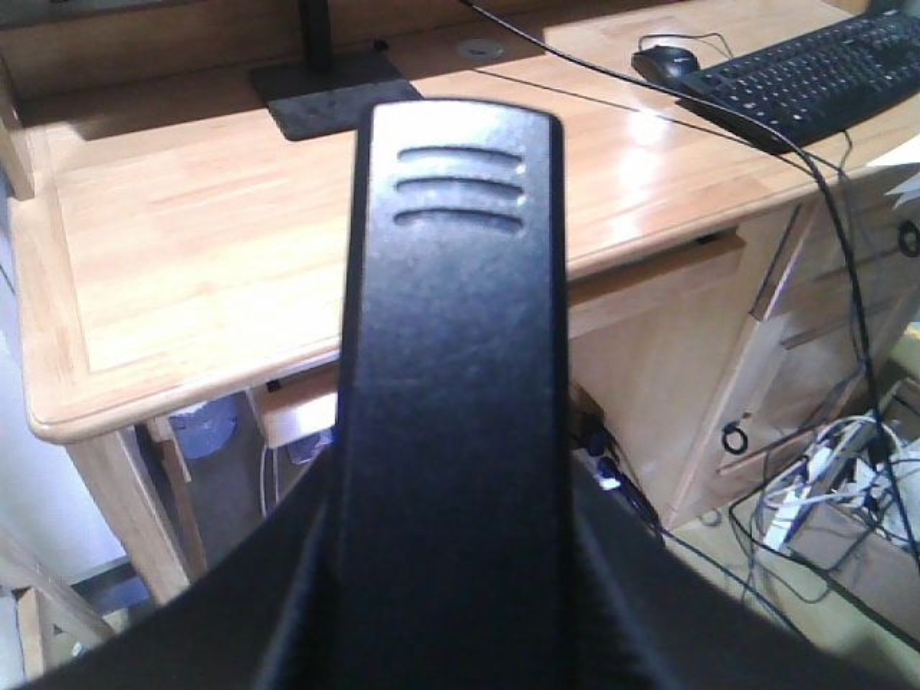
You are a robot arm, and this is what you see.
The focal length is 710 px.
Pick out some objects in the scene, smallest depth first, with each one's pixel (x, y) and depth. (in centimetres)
1. white paper sheet: [907, 153], 78.4 cm
2. black computer keyboard: [812, 86], 82.8 cm
3. black monitor stand: [327, 92], 84.7 cm
4. black computer mouse: [659, 63], 87.7 cm

